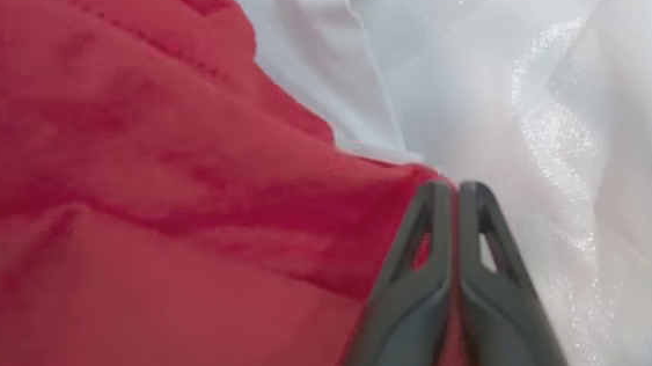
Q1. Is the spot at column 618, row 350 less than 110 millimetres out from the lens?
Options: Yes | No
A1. No

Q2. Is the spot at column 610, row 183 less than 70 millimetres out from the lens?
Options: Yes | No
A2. No

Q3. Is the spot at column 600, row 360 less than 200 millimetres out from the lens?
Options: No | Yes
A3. Yes

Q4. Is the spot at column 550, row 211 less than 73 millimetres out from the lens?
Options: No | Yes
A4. No

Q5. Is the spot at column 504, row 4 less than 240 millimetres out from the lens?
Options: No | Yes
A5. Yes

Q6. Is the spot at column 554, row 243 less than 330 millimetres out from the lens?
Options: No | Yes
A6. Yes

